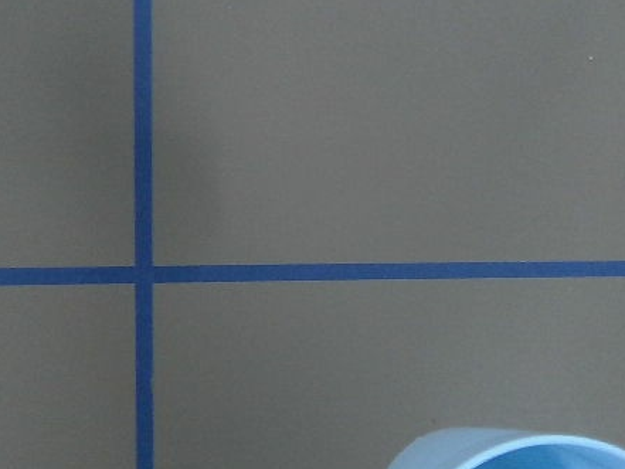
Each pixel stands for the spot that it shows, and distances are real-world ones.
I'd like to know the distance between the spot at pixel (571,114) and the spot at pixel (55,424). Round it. Looks like 36 centimetres.
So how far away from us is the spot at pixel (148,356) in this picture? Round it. Somewhere near 39 centimetres.
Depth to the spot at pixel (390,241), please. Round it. Around 40 centimetres.
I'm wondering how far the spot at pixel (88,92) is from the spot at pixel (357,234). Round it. My estimate is 17 centimetres.
